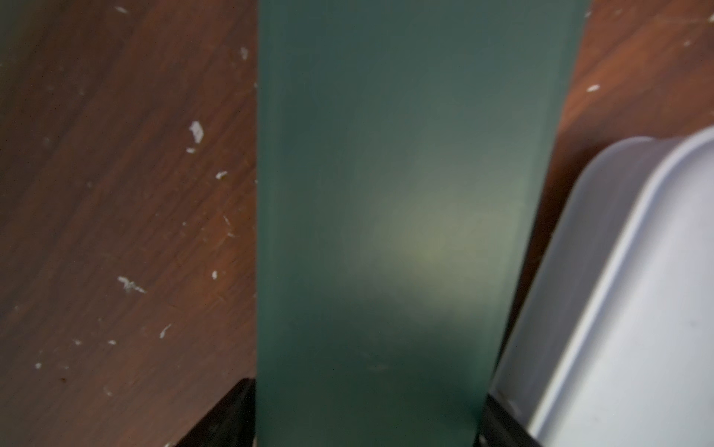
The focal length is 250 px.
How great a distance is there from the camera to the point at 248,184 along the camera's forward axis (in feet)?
0.28

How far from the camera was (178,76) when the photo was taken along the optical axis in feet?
0.26

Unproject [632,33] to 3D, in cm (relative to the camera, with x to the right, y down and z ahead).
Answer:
(8.4, -5.8, 7.7)

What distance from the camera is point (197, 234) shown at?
8.9cm

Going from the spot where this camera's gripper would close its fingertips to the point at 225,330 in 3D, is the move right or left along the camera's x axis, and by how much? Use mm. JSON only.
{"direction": "left", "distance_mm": 51}

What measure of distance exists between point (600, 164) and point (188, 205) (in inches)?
5.35

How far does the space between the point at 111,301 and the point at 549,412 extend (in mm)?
153

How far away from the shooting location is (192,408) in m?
0.10

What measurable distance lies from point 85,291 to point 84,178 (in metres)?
0.04

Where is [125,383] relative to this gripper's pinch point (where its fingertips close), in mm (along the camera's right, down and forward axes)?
(-95, 6, 7)

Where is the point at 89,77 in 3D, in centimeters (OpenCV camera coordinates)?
(-8.3, -4.6, 7.8)

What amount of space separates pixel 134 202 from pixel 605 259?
14.5 centimetres

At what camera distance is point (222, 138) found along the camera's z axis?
0.268 ft

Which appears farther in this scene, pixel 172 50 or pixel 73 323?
pixel 73 323

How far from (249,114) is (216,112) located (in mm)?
11

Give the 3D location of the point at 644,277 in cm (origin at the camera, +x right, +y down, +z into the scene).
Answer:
(7.3, 1.0, 6.3)

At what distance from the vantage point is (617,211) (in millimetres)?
67

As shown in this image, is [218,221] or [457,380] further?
[218,221]

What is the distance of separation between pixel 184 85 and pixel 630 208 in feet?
0.43

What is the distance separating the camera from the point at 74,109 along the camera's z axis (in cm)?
7.9

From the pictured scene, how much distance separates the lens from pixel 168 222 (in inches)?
3.46

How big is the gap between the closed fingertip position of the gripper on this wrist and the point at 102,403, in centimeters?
10.9

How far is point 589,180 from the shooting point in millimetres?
80

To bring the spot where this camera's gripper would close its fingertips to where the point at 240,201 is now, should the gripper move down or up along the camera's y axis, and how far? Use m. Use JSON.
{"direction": "up", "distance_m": 0.061}
